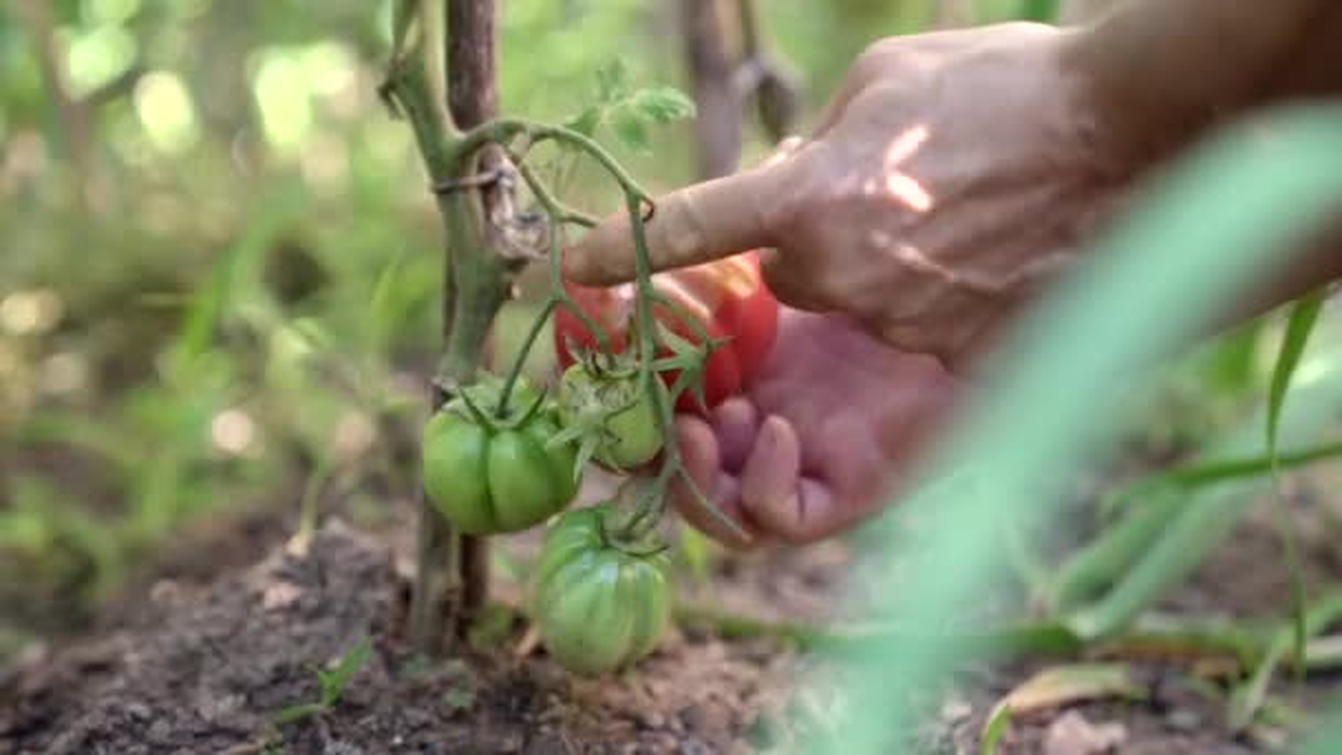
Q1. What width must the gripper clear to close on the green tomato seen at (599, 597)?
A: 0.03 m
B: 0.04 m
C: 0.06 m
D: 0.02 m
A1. B

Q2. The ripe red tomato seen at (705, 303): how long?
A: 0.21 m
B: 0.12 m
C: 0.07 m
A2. C

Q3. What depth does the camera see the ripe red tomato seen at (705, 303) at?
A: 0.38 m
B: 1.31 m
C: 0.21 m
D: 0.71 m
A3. D

